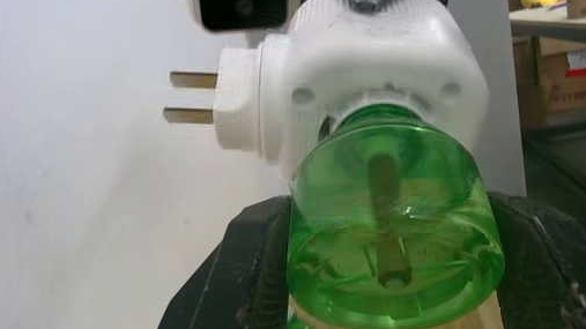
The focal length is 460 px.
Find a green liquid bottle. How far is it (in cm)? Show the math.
Location: (394, 247)
Edge pixels: (291, 218), (492, 218)
Size in pixels = 492 − 291 = 201 px
True size ≈ 3.7 cm
Depth = focal length × true size ÷ size in pixels = 460 × 3.7 ÷ 201 = 8.5 cm
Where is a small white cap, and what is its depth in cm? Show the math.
Location: (238, 82)
Edge pixels: (236, 49), (236, 149)
Size in pixels = 149 − 49 = 100 px
True size ≈ 2.6 cm
Depth = focal length × true size ÷ size in pixels = 460 × 2.6 ÷ 100 = 12.0 cm
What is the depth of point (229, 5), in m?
0.194
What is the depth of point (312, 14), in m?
0.116
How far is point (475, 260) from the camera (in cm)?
8.2
